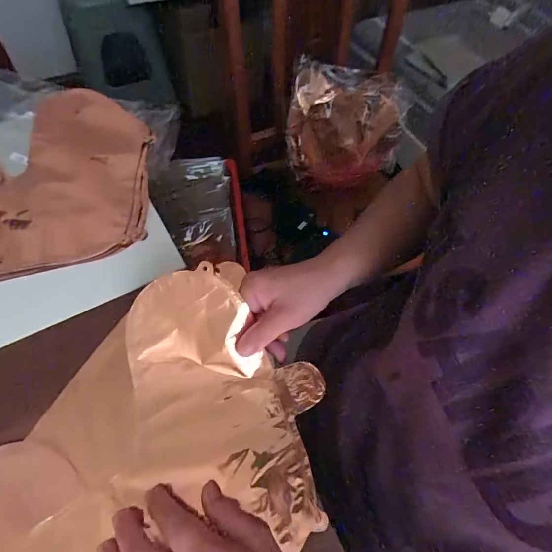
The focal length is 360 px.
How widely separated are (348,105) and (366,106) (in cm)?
5.0

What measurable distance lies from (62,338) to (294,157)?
69.6 cm

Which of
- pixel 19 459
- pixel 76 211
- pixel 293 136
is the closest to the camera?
pixel 19 459

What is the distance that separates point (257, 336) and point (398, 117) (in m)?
0.819

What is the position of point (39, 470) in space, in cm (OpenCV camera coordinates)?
(-18.9, 15.5, 28.9)

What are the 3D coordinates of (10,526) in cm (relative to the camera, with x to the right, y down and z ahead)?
(-19.7, 18.6, 26.9)

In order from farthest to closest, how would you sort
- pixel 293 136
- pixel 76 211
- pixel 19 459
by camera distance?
pixel 293 136
pixel 76 211
pixel 19 459

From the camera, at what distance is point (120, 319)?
0.355 m

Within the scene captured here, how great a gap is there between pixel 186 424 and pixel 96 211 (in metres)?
0.267

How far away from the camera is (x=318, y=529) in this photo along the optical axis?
281 millimetres

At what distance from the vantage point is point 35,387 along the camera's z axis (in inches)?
12.79

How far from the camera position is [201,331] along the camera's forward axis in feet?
1.096

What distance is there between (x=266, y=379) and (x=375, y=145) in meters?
0.772

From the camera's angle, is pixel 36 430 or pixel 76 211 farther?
pixel 76 211

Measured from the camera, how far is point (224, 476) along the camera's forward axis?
302 mm

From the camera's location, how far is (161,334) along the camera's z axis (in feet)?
1.098

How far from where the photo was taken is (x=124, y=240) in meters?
0.404

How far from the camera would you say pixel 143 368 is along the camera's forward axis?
32.9 cm

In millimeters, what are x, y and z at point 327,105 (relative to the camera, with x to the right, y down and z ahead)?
(124, -407, 866)

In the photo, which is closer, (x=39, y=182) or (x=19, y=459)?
(x=19, y=459)

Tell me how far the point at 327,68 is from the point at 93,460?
0.941 metres

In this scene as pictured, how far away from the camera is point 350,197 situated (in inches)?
36.96

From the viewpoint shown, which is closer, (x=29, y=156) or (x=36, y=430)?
(x=36, y=430)
